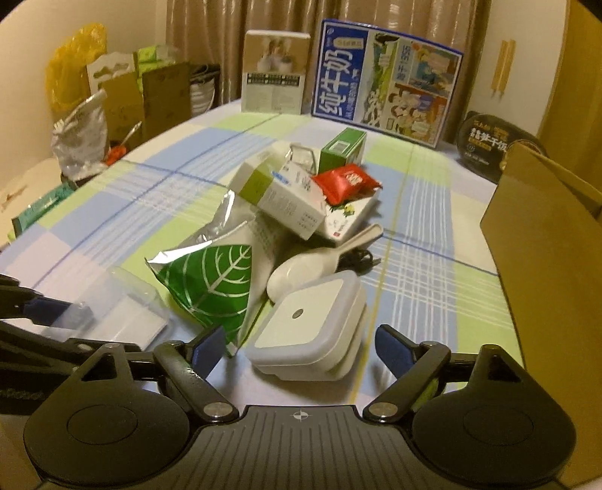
Query: Could you tell me how far apart the black bowl pack at pixel (x=485, y=145) and the spot at pixel (x=309, y=46) really are?
Result: 39.0cm
Query: Could you tell me how far apart the white scoop at pixel (x=301, y=270) and the spot at pixel (x=282, y=113) really are?
Result: 46.4cm
Query: Could you tell me how far apart the green box at pixel (x=344, y=149) and the spot at pixel (x=485, y=268) really are?
Result: 20.5cm
Query: Could you tell me how far apart the spot at pixel (x=153, y=329) and the red packet at pixel (x=346, y=181) really are?
Result: 21.2cm
Query: Could you tell me how far apart the white box at pixel (x=275, y=70) and the blue milk carton box at pixel (x=388, y=81) really are?
Result: 22.2cm
Query: Could you tell me how far apart the spot at pixel (x=197, y=325) and the spot at pixel (x=285, y=58) really are?
Result: 51.9cm
Query: Give the depth of the black bowl pack at pixel (x=485, y=145) relative to the camera.
Result: 41.7cm
